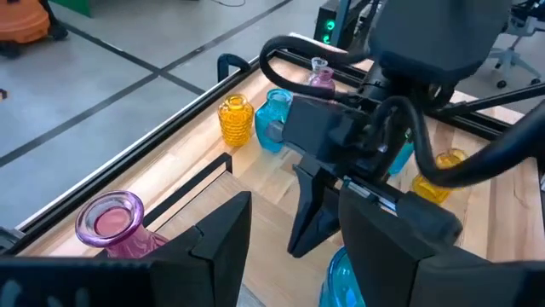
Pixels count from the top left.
If the pink vase seen at <111, 229> were packed so it is in the same image column as the small teal vase seen at <273, 111>, would that mean pushing it right?
(A) no
(B) yes
Answer: B
To bring the camera into contact with one of the pink vase seen at <111, 229> or the small teal vase seen at <273, 111>, which needs less travel?
(A) the small teal vase
(B) the pink vase
Answer: B
From the camera's view, the pink vase seen at <111, 229> is not on which side of the small teal vase seen at <273, 111>: right or left?
(A) right
(B) left
Answer: A
Turn the image a quarter turn anticlockwise: which of the small teal vase seen at <273, 111> or the pink vase seen at <111, 229> is then nearer the right-hand edge?
(A) the small teal vase
(B) the pink vase
Answer: B
If the picture loses rows of pixels from its bottom, does the small teal vase seen at <273, 111> outlast the pink vase seen at <111, 229>?
(A) no
(B) yes
Answer: B
